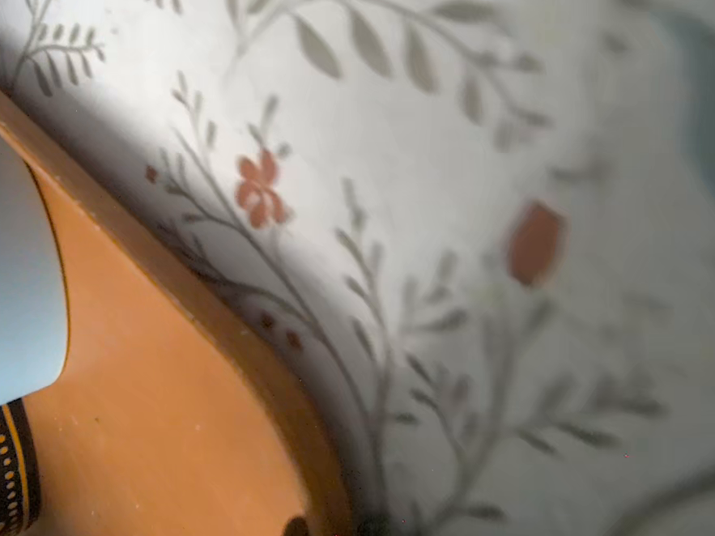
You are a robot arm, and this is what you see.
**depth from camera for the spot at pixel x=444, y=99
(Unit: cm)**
6.8 cm

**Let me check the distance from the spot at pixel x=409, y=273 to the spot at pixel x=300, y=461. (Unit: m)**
0.034 m

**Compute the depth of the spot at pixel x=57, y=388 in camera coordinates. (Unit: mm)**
169 mm

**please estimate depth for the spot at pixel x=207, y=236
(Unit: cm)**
10.6 cm

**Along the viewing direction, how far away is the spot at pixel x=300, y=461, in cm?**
8.8 cm

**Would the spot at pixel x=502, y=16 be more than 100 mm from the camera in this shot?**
no

